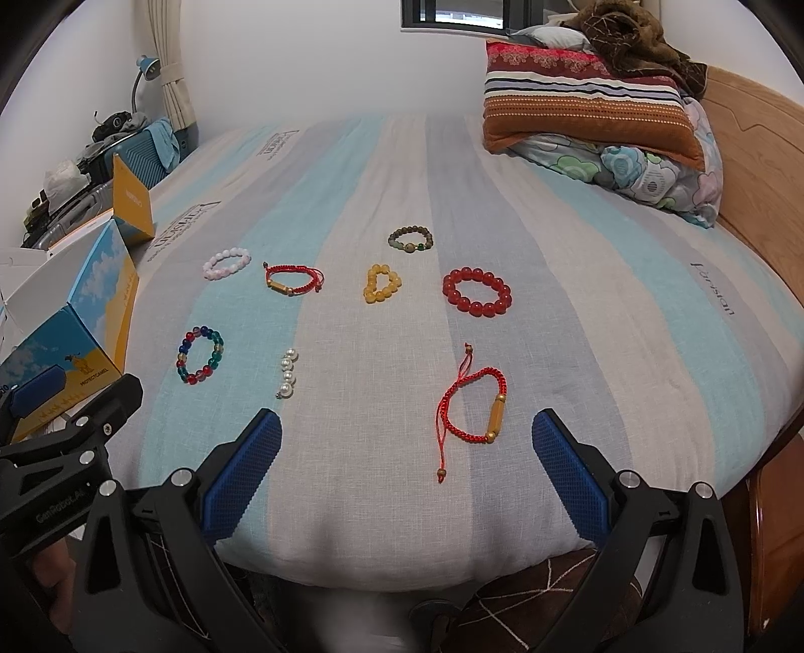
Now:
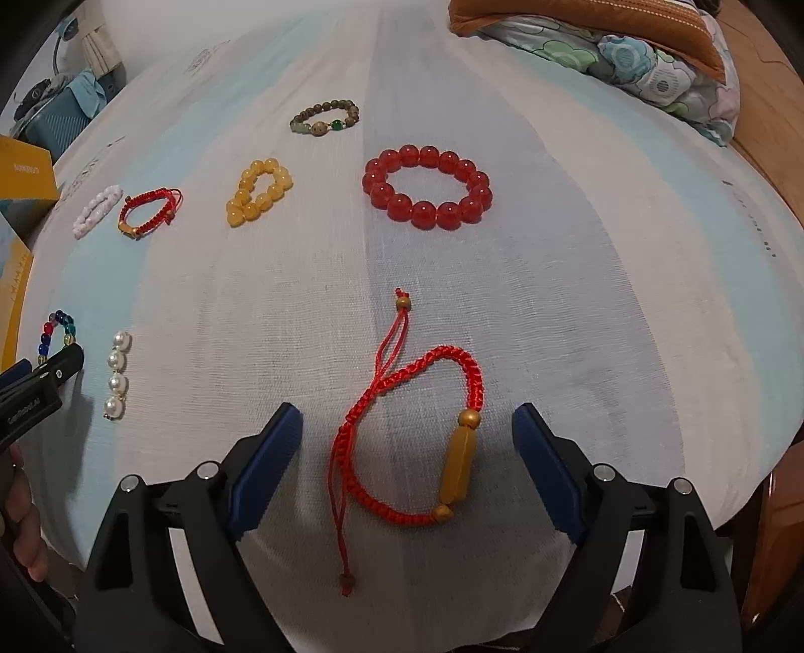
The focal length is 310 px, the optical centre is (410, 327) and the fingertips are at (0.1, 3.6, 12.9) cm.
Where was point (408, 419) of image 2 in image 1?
[472, 397]
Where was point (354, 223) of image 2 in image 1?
[440, 309]
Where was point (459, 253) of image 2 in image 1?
[494, 328]
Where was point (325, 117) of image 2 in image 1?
[411, 239]
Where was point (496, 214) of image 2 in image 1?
[514, 309]
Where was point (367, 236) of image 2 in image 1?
[448, 317]
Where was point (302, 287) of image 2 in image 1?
[416, 338]
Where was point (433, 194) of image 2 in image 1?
[480, 297]
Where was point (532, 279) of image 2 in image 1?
[531, 341]
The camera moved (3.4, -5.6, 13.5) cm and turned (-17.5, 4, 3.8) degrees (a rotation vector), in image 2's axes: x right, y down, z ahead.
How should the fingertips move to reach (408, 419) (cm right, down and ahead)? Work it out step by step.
Same point in image 1: (472, 397)
Lens distortion: small
With the camera's turn undone = (472, 397) rotated by (17.5, -4, -3.8) degrees = (450, 297)
Disparity in y = 297 - 419 = -122 px
Pixels from centre = 297 - 327 = -30 px
Depth = (focal length · move down - pixels from centre · move ahead) / disparity = (310 · (-5.6) - (-30) · 13.5) / (-122) = (-1736 - (-405)) / (-122) = -1331 / (-122) = 10.9 cm
Right of the camera = (x - centre x) · depth / focal length = (408 - 410) · 10.9 / 310 = -0.1 cm
Down from the camera = (y - centre y) · depth / focal length = (419 - 327) · 10.9 / 310 = 3.2 cm
From the fingertips = (right, down, depth) - fingertips = (-0.1, 3.2, 10.9) - (0.1, 3.6, 12.9) = (-0.2, -0.4, -2.0) cm
Would the fingertips close on that exact spot? yes
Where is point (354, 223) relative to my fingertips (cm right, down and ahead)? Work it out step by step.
Same point in image 1: (440, 309)
Lens distortion: small
With the camera's turn undone = (440, 309) rotated by (17.5, -4, -3.8) degrees = (415, 208)
Disparity in x = 415 - 354 = 61 px
Pixels from centre = 415 - 410 = 5 px
Depth = (focal length · move right - pixels from centre · move ahead) / disparity = (310 · 3.4 - 5 · 13.5) / 61 = (1054 - 67.5) / 61 = 986.5 / 61 = 16.2 cm
Right of the camera ≈ -3.1 cm
Down from the camera ≈ -5.7 cm
From the fingertips = (right, down, depth) - fingertips = (-3.1, -5.7, 16.2) - (0.1, 3.6, 12.9) = (-3.2, -9.3, 3.3) cm
Would the fingertips close on that exact spot? no
